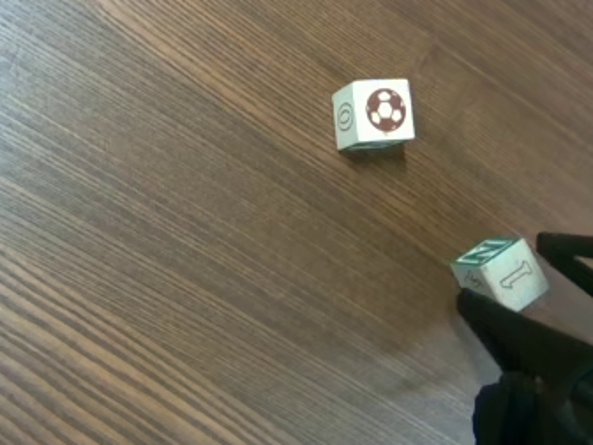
Working rightmost-first in the camera view, which should be grasped before the other, the small green-printed cube at <496, 271> or the soccer-ball cube at <375, 124>?
Answer: the small green-printed cube
Starting at the small green-printed cube at <496, 271> and applying the offset to the soccer-ball cube at <375, 124> twice, on which side of the soccer-ball cube at <375, 124> do you land, left or right?
Answer: left
